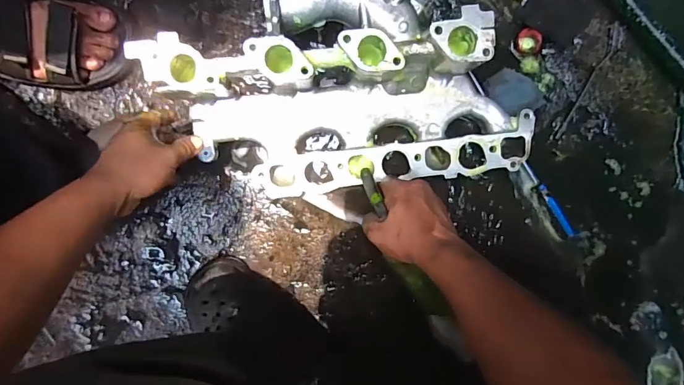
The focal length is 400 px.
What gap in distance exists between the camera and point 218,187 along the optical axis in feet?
1.927

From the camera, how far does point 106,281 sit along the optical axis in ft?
1.973

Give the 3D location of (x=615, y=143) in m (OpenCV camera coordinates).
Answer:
(0.398, -0.071, 0.581)

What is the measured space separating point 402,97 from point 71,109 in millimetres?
468

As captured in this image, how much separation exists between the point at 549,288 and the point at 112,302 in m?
0.661

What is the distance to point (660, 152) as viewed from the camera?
581 mm

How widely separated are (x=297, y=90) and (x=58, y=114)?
353mm

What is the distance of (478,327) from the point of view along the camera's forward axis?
336 mm

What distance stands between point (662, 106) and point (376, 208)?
1.502ft

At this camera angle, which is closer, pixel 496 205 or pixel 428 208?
pixel 428 208

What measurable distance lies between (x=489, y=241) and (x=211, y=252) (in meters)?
0.417

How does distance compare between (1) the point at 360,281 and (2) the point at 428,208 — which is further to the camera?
(1) the point at 360,281

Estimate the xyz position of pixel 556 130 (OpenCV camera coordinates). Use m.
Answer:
(0.308, -0.088, 0.574)

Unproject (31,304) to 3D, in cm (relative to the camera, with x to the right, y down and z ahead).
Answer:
(-21.7, 7.8, 28.0)

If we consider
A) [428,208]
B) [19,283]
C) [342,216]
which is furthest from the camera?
[342,216]

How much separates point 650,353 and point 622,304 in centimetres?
8.8

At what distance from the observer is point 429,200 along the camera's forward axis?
44.6cm

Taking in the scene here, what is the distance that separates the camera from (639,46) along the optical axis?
21.50 inches

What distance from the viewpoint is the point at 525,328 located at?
306 mm

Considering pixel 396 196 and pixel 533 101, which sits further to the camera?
pixel 533 101

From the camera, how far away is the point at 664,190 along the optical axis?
59.6 centimetres

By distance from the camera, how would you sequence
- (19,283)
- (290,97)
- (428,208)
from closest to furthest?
1. (19,283)
2. (428,208)
3. (290,97)

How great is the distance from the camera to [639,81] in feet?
1.862
